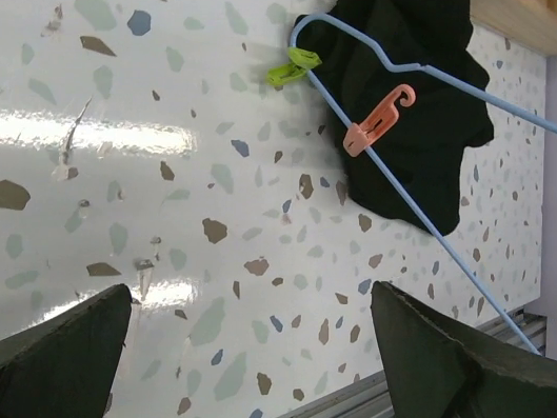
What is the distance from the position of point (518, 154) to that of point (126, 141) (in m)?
0.552

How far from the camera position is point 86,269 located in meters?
0.215

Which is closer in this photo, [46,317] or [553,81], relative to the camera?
[46,317]

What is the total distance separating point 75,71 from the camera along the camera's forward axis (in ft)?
0.691

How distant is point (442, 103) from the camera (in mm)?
372

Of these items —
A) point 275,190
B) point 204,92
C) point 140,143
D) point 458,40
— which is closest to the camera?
point 140,143

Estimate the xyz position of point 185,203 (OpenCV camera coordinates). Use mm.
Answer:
(-57, -3, 251)

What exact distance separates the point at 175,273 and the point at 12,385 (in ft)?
0.559

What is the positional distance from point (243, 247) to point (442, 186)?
0.238 meters

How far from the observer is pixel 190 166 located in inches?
9.97

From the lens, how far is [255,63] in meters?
0.284

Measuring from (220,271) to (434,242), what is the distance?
267mm

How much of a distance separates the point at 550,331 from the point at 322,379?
51.6 centimetres

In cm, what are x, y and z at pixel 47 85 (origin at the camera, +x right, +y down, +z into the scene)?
(-11.4, -6.1, 20.2)

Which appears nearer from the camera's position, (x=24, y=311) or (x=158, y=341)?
(x=24, y=311)

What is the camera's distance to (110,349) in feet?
0.414

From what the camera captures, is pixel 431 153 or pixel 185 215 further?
pixel 431 153

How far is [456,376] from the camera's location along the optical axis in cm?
8.4

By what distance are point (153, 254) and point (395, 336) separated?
15.9 centimetres

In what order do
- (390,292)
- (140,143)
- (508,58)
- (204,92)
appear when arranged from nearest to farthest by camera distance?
(390,292), (140,143), (204,92), (508,58)

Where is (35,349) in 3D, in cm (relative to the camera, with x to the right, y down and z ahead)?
(-5.4, 3.1, 8.8)

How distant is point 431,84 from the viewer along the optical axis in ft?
1.168

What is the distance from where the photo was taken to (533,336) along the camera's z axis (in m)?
0.630
